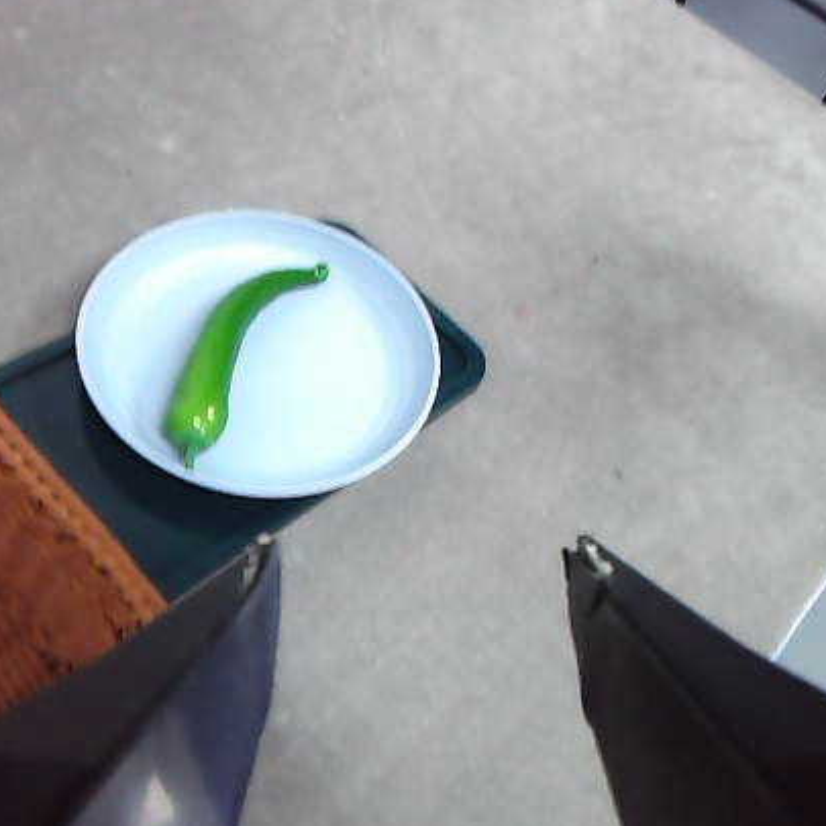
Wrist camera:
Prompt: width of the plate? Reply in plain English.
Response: Maybe 0.201 m.

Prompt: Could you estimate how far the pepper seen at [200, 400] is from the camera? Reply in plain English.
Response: Depth: 0.489 m.

